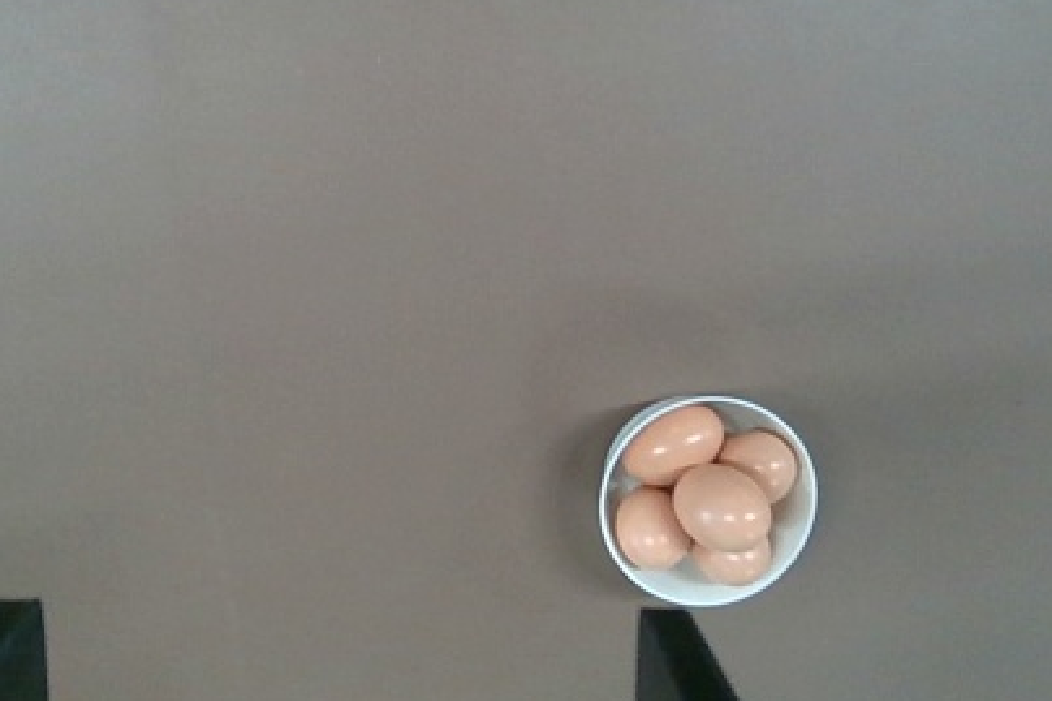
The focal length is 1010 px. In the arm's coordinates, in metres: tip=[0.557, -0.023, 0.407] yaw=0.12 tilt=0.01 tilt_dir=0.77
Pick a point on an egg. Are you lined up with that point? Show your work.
Egg: at (675, 441)
Going straight down, the gripper lands at: (386, 288)
Gap right in the picture ~ 0.156 m
Gap up in the picture ~ -0.081 m
Picture right, in the arm's axes = (cos(yaw), sin(yaw)) = (cos(0.12), sin(0.12)) = (0.993, 0.120)
Picture up, in the arm's axes = (-sin(yaw), cos(yaw)) = (-0.120, 0.993)
Move = gap right * picture right + gap up * picture up = 0.156 * (0.993, 0.120) + (-0.081) * (-0.120, 0.993) = (0.165, -0.062) m
Target = tip + move = (0.557, -0.023) + (0.165, -0.062) = (0.722, -0.085) m
Length of the move = sqrt(0.165**2 + (-0.062)**2) = 0.176 m
Lined up (within 0.02 m)? 0.176 >= 0.02, so no
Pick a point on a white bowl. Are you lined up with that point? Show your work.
White bowl: at (680, 585)
Going straight down, the gripper lands at: (386, 288)
Gap right in the picture ~ 0.160 m
Gap up in the picture ~ -0.161 m
Picture right, in the arm's axes = (cos(yaw), sin(yaw)) = (cos(0.12), sin(0.12)) = (0.993, 0.120)
Picture up, in the arm's axes = (-sin(yaw), cos(yaw)) = (-0.120, 0.993)
Move = gap right * picture right + gap up * picture up = 0.160 * (0.993, 0.120) + (-0.161) * (-0.120, 0.993) = (0.178, -0.141) m
Target = tip + move = (0.557, -0.023) + (0.178, -0.141) = (0.735, -0.164) m
Length of the move = sqrt(0.178**2 + (-0.141)**2) = 0.227 m
Lined up (within 0.02 m)? 0.227 >= 0.02, so no
